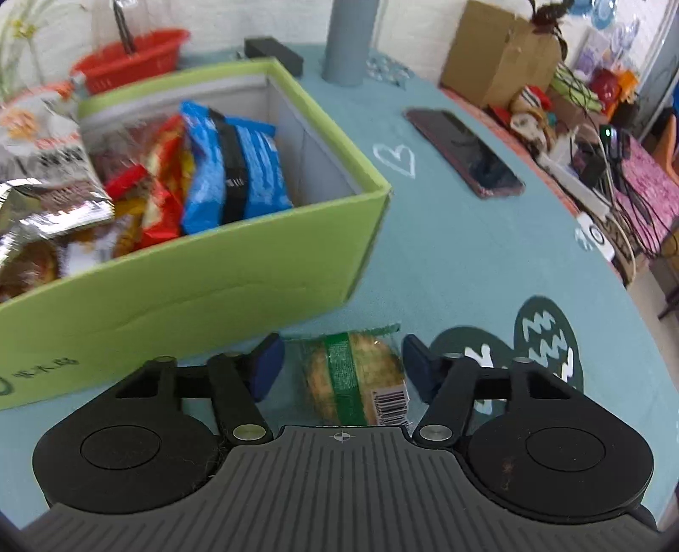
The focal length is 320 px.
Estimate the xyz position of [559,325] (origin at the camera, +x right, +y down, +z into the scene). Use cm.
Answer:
(17.2, 4.7, 21.0)

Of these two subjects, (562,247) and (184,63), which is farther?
(184,63)

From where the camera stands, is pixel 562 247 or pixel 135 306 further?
pixel 562 247

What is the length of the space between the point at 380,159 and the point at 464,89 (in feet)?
1.755

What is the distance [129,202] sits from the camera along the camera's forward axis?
0.441 ft

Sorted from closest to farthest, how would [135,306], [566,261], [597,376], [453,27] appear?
1. [135,306]
2. [597,376]
3. [566,261]
4. [453,27]

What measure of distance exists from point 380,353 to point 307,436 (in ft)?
0.276

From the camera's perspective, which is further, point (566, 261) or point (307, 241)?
point (566, 261)

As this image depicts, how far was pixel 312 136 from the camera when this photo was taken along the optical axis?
0.155 meters

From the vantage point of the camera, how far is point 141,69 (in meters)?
0.275

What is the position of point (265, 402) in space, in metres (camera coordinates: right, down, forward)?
(-0.042, 0.070, 0.149)

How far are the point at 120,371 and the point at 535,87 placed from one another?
91.0 centimetres

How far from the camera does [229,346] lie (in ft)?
0.526

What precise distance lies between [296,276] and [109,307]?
0.078 meters

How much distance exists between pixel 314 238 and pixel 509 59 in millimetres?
699

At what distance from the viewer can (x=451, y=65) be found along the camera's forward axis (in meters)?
0.633

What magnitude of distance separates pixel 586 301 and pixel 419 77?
0.425 metres

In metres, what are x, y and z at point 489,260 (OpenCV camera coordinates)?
(0.114, -0.004, 0.234)

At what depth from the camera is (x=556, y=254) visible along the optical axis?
257 mm

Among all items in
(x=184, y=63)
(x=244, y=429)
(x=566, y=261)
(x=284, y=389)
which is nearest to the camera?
(x=244, y=429)

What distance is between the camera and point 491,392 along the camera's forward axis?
8.4 centimetres

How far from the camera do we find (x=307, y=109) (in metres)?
0.155

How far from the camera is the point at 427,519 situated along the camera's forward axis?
1.51 inches
